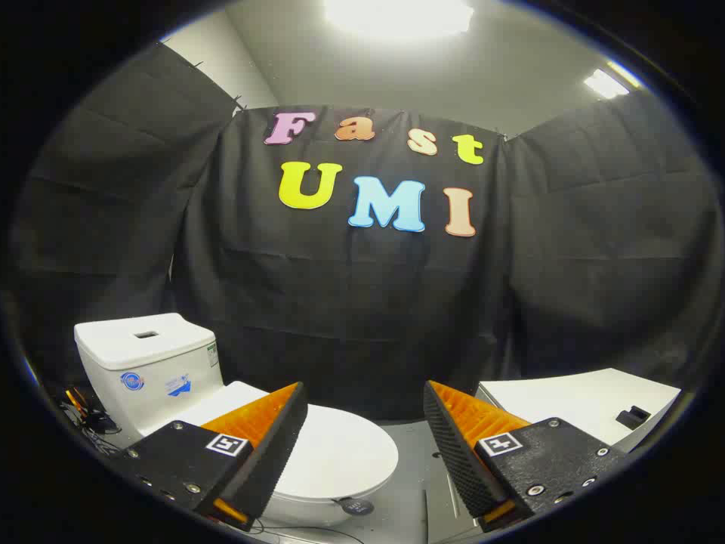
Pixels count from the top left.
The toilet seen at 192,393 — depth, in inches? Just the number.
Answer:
15.1
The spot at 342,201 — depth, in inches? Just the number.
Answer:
46.8
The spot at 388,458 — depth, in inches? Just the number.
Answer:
12.4
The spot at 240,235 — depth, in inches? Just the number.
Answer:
43.5
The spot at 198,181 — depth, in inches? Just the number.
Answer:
44.4
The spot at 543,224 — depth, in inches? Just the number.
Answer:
38.6
